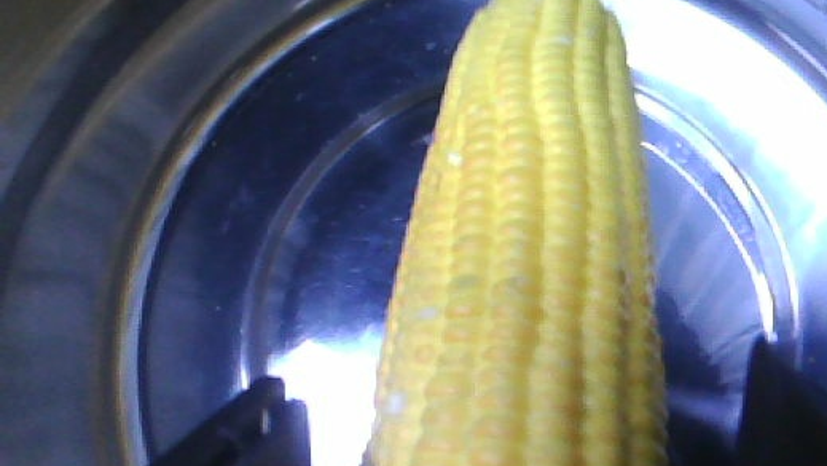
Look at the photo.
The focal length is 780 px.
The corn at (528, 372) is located 20 millimeters from the end effector's fingertips.
